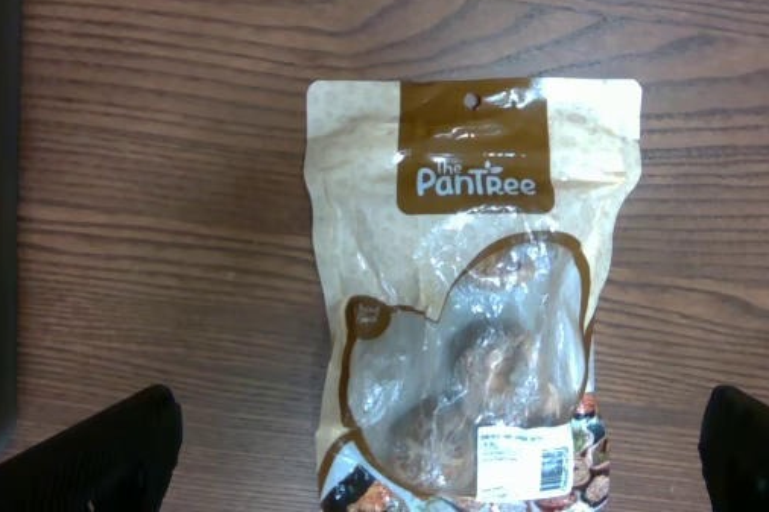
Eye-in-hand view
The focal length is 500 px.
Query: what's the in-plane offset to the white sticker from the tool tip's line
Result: You'd go 46 millimetres to the right and 126 millimetres down.
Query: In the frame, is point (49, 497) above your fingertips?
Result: No.
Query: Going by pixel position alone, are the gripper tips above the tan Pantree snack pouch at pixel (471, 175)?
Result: No.
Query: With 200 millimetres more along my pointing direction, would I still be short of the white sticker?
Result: no
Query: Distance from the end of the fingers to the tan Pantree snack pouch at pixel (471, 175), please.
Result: approx 140 millimetres
